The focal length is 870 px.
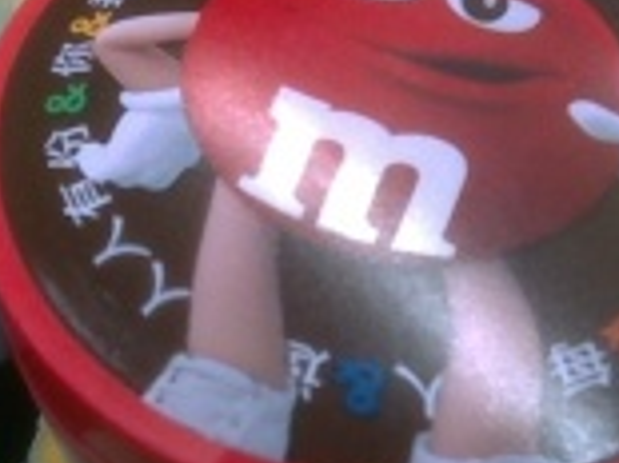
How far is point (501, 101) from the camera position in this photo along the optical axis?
69 mm

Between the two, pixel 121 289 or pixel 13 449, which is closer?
pixel 121 289

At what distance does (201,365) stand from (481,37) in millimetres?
36

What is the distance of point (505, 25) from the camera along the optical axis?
0.239ft

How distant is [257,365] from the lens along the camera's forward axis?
5.6 centimetres

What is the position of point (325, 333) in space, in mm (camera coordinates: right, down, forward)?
(1, 7, 58)

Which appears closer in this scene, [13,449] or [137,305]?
[137,305]

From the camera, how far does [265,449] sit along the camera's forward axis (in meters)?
0.053

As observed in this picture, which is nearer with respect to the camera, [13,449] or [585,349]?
[585,349]

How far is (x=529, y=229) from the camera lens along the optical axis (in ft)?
0.207

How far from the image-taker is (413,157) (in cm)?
6.6

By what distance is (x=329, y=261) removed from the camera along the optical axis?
0.061 m

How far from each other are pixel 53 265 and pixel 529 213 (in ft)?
0.112

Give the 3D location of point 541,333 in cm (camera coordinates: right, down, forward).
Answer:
(1.5, 0.7, 5.9)

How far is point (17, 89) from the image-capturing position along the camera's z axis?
0.222 ft
